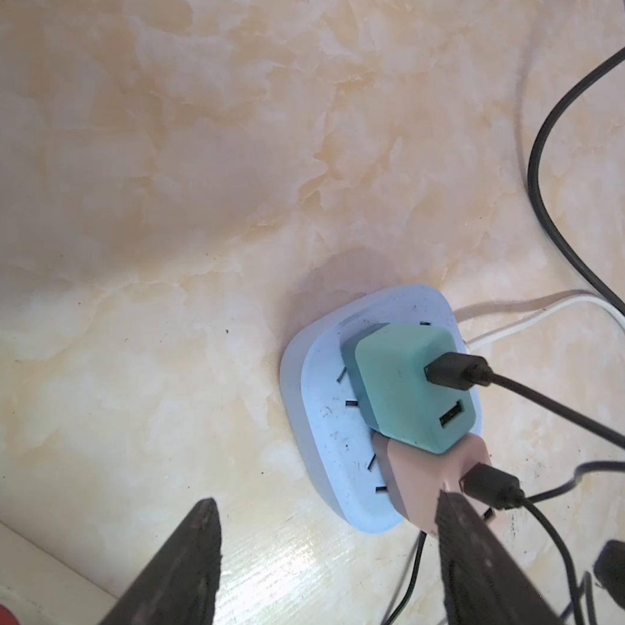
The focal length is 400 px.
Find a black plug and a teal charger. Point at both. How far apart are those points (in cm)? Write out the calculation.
Black plug: pixel (456, 370), depth ≈ 13.8 cm
Teal charger: pixel (421, 413), depth ≈ 14.7 cm
Gap in the image plane ≈ 1.9 cm
Depth gap = 14.7 - 13.8 = 0.9 cm
Straight-line distance = √(gap in the image plane² + depth gap²) = √(1.9² + 0.9²) = 2.1 cm
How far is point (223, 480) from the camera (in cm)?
18.4
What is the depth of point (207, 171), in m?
0.19
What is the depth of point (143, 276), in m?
0.17
